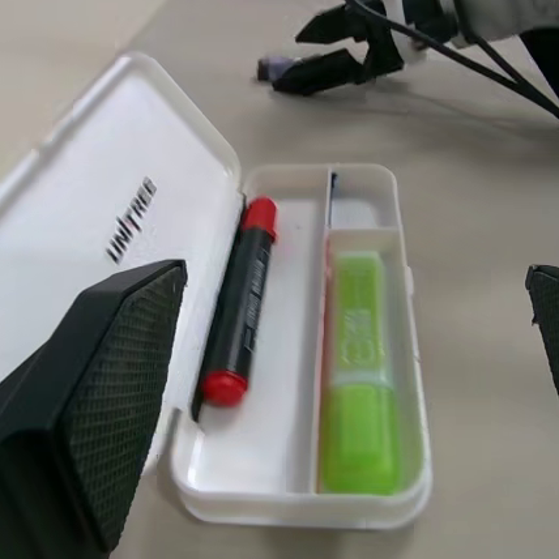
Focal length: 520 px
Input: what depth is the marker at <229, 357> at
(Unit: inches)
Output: 7.8 in
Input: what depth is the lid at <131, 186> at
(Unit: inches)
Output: 8.5 in
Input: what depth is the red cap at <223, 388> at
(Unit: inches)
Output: 7.6 in
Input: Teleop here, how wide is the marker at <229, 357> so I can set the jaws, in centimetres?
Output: 1.6 cm
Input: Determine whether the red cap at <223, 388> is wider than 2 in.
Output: no
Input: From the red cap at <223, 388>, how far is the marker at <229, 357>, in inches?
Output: 0.5 in
